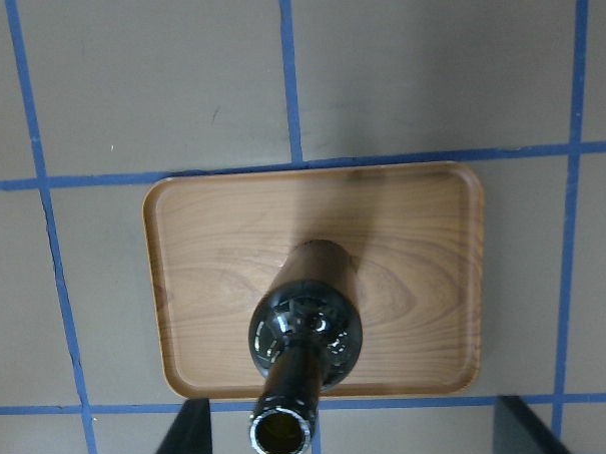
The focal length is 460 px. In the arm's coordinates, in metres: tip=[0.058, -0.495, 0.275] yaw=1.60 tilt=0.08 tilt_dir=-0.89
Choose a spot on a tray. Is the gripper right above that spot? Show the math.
Tray: pixel (222, 233)
Going straight down, the gripper lands at: (347, 300)
Offset right in the image: about -0.117 m
Offset up in the image: about 0.022 m
Image right, in the arm's axes = (cos(yaw), sin(yaw)) = (cos(1.60), sin(1.60)) = (-0.029, 1.000)
Image up, in the arm's axes = (-sin(yaw), cos(yaw)) = (-1.000, -0.029)
Move = offset right * image right + offset up * image up = -0.117 * (-0.029, 1.000) + 0.022 * (-1.000, -0.029) = (-0.019, -0.118) m
Target = tip + move = (0.058, -0.495) + (-0.019, -0.118) = (0.039, -0.613) m
Distance to move = sqrt((-0.019)^2 + (-0.118)^2) = 0.120 m
Lined up (within 0.02 m)? 0.120 >= 0.02, so no
